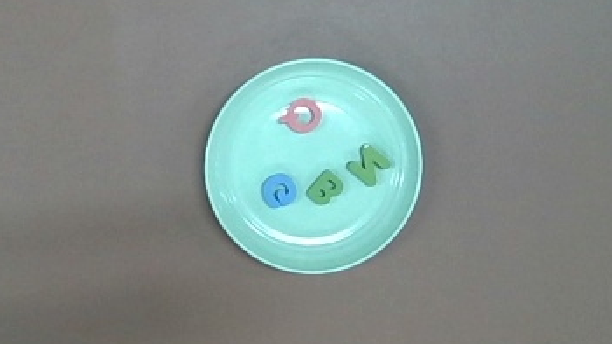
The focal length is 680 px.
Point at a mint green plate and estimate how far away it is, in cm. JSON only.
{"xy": [315, 145], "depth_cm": 63.4}
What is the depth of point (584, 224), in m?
0.634
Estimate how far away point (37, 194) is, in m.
0.654
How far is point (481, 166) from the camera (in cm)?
63.2
